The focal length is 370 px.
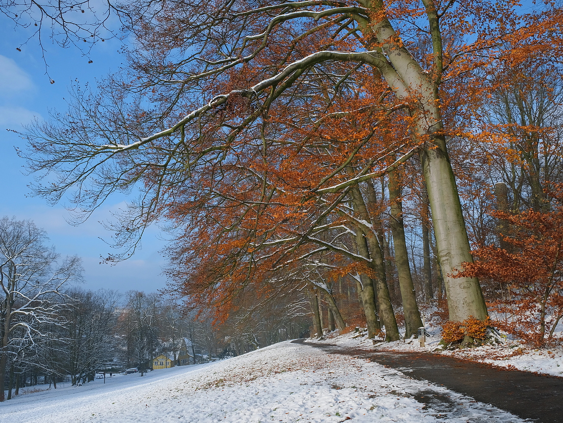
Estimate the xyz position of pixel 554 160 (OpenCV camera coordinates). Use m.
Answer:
(15.25, -2.85, 21.40)

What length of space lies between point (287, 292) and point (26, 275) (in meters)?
24.1

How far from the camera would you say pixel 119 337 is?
246ft

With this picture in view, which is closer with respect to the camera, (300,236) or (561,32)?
(561,32)

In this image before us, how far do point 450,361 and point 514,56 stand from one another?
290 inches

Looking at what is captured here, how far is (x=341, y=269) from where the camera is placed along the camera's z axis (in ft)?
48.4

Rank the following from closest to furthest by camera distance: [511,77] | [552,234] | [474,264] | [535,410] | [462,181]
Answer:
[535,410] → [552,234] → [474,264] → [511,77] → [462,181]

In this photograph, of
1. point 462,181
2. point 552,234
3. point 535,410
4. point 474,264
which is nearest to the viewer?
point 535,410

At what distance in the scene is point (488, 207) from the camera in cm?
2117

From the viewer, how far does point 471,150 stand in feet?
43.9

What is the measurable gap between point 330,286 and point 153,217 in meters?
23.2

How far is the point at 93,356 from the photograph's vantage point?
154 ft

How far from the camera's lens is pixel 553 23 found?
9214mm

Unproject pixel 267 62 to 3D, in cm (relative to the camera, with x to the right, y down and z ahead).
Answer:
(-45, -471, 1177)

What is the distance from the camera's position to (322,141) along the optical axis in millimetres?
13748

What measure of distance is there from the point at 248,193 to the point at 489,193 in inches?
473

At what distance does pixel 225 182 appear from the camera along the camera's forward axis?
1486 centimetres

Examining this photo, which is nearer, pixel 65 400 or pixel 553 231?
pixel 553 231

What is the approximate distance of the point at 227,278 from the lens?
11844mm

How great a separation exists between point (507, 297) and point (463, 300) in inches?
344

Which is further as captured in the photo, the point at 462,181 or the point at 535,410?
the point at 462,181

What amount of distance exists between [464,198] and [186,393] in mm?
15395

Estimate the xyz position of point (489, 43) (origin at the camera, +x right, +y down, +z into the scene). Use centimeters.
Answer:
(530, -427, 969)
